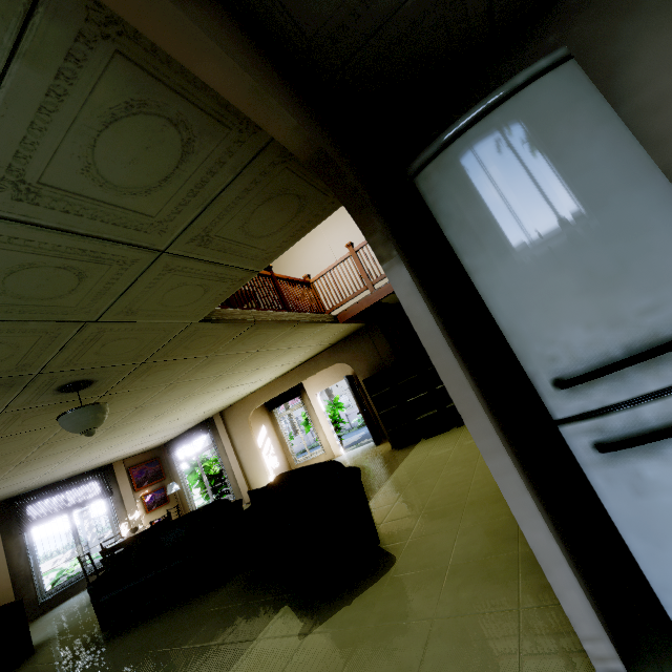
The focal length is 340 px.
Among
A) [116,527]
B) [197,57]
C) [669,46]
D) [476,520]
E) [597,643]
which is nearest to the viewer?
[197,57]

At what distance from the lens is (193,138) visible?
1649mm

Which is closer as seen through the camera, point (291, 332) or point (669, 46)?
point (669, 46)

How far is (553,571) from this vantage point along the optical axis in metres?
1.34

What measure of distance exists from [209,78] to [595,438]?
1.81m

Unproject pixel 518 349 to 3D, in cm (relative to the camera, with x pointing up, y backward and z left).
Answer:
(-6, -142, -77)

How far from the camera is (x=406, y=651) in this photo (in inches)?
72.2

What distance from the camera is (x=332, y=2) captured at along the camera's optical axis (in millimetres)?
1370

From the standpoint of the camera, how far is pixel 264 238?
2.72 m

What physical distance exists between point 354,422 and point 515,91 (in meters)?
22.9

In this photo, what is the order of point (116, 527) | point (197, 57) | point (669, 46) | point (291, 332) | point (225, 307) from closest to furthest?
1. point (197, 57)
2. point (669, 46)
3. point (225, 307)
4. point (291, 332)
5. point (116, 527)

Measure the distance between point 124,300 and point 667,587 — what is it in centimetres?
343

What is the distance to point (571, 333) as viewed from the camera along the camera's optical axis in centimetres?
130

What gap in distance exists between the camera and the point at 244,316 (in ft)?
14.2

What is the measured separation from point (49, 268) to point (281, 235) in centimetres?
155

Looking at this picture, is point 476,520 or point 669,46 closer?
point 669,46

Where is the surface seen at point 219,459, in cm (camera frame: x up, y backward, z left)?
(-381, -1038, 359)

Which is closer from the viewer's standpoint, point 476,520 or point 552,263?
point 552,263

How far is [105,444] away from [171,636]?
17.3 ft

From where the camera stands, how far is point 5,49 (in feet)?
3.55

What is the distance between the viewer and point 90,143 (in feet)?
4.79

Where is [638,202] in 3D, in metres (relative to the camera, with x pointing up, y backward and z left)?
(0.48, -1.21, -1.09)

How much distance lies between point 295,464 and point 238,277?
9822 mm
